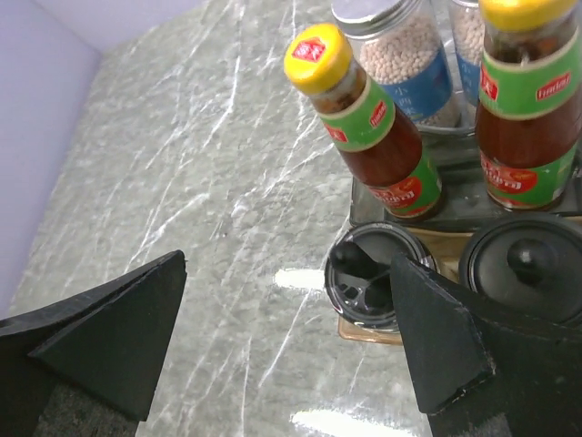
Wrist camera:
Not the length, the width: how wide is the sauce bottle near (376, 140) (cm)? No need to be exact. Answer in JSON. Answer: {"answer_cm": 4}
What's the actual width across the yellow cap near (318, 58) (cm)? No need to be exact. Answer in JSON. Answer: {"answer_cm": 3}
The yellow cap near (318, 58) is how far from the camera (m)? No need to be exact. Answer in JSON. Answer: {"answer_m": 0.16}
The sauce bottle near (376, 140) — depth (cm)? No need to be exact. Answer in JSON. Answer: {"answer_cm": 21}
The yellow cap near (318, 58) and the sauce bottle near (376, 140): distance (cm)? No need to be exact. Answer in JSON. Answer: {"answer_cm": 6}
